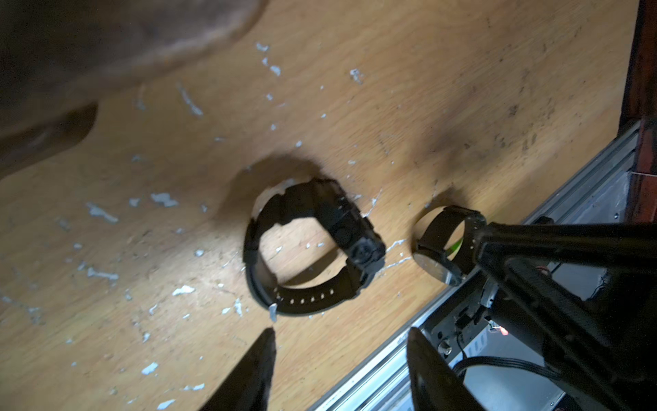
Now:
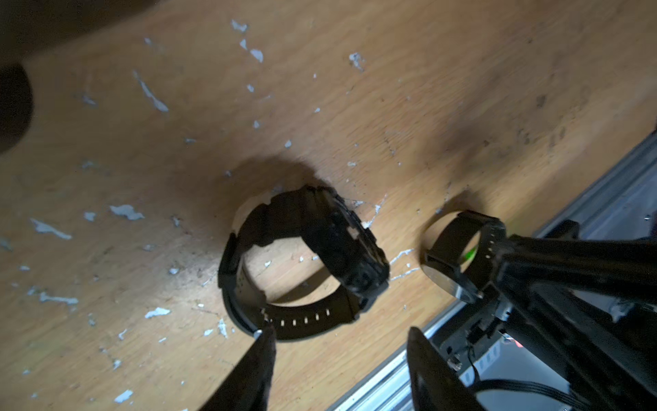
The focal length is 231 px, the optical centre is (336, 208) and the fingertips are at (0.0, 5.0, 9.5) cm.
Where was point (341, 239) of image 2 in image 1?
[347, 219]
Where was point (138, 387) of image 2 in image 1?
[162, 360]
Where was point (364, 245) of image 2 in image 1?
[365, 225]
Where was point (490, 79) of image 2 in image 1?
[469, 91]
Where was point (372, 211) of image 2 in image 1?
[369, 204]
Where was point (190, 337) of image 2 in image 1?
[210, 314]
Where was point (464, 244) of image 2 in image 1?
[450, 233]
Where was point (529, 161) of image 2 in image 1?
[506, 162]
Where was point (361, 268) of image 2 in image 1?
[363, 242]
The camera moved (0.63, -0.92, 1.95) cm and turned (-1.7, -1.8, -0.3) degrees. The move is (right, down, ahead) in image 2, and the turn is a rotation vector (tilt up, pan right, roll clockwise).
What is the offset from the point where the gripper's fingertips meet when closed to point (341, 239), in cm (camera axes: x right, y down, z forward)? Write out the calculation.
In image 1: (347, 219)
Lens distortion: small
Corrected for the turn = (347, 219) rotated by (1.7, 1.8, 0.3) degrees = (354, 212)
Disparity in y = 212 − 239 = -27 px
Pixels from centre = 212 − 208 = 4 px
Depth = (focal length × move down − pixels from centre × move ahead) ÷ disparity = (231 × (-0.92) − 4 × 1.95) ÷ (-27) = (-212.52 − 7.8) ÷ (-27) = -220.32 ÷ (-27) = 8.2 cm
Right of the camera = (x − centre x) × depth ÷ focal length = (341 − 336) × 8.2 ÷ 231 = 0.2 cm
Down from the camera = (y − centre y) × depth ÷ focal length = (239 − 208) × 8.2 ÷ 231 = 1.1 cm
From the fingertips = (right, down, depth) − fingertips = (0.2, 1.1, 8.2) − (0.0, 5.0, 9.5) = (0.2, -3.9, -1.3) cm
Would the fingertips close on that exact spot? no
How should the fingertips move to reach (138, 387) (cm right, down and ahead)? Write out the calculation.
In image 1: (162, 360)
Lens distortion: small
Corrected for the turn = (162, 360) rotated by (1.7, 1.8, 0.3) degrees = (175, 346)
Disparity in y = 346 − 387 = -41 px
Pixels from centre = 346 − 208 = 138 px
Depth = (focal length × move down − pixels from centre × move ahead) ÷ disparity = (231 × (-0.92) − 138 × 1.95) ÷ (-41) = (-212.52 − 269.1) ÷ (-41) = -481.62 ÷ (-41) = 11.7 cm
Right of the camera ≈ -10.1 cm
Down from the camera ≈ 8.5 cm
From the fingertips = (right, down, depth) − fingertips = (-10.1, 8.5, 11.7) − (0.0, 5.0, 9.5) = (-10.1, 3.5, 2.2) cm
Would the fingertips close on that exact spot? no
